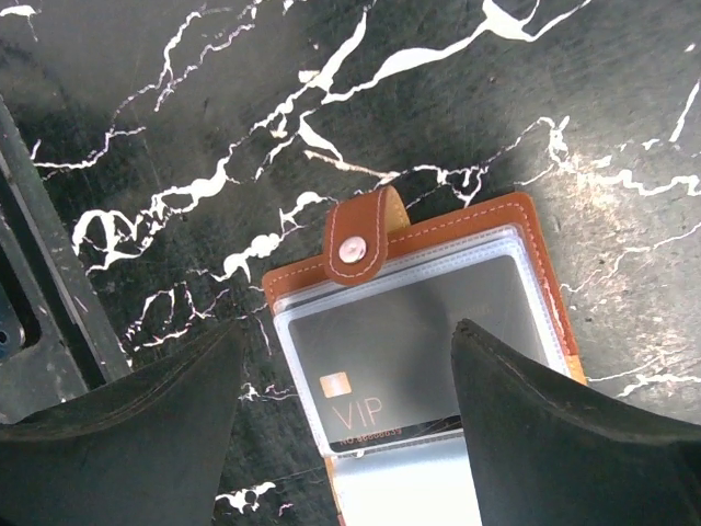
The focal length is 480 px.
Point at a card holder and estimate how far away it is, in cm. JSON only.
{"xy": [369, 301], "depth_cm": 17.0}
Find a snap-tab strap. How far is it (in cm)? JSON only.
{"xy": [369, 216], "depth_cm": 15.1}
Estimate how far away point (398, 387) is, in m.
0.171
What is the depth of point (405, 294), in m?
0.167
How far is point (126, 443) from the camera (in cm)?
7.1
